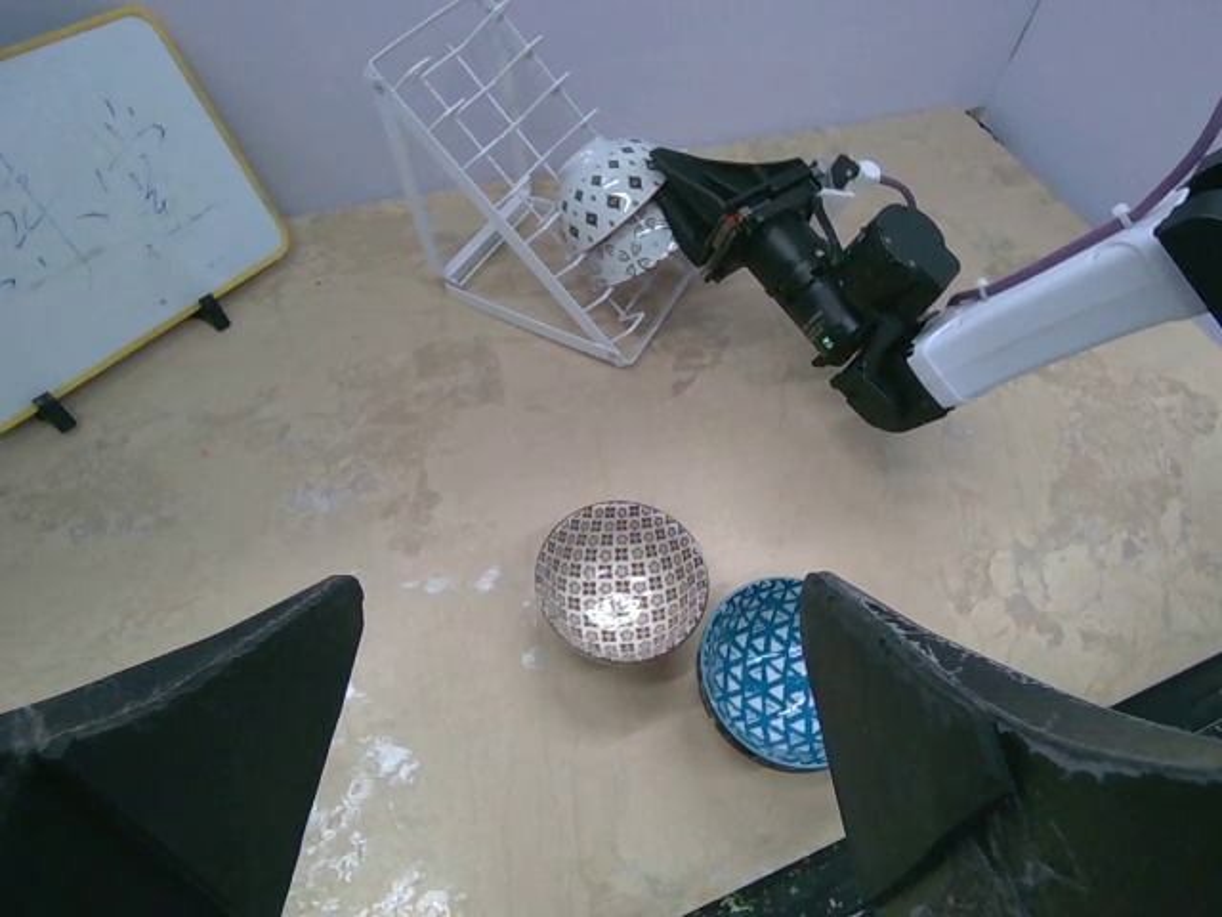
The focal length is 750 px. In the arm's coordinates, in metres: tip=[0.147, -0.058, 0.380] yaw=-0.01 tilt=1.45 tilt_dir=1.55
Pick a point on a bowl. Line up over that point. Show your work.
Bowl: pixel (621, 574)
Going straight down, the gripper lands at: (556, 856)
Error right in the image ≈ 0.037 m
Error up in the image ≈ 0.172 m
Image right, in the arm's axes = (cos(yaw), sin(yaw)) = (cos(-0.01), sin(-0.01)) = (1.000, -0.010)
Image up, in the arm's axes = (-sin(yaw), cos(yaw)) = (0.010, 1.000)
Move = error right · image right + error up · image up = 0.037 · (1.000, -0.010) + 0.172 · (0.010, 1.000) = (0.039, 0.172) m
New position = tip + move = (0.147, -0.058) + (0.039, 0.172) = (0.186, 0.114) m
Length of the move = √(0.039² + 0.172²) = 0.176 m
Lined up before moving (within 0.02 m)? 0.176 ≥ 0.02, so no
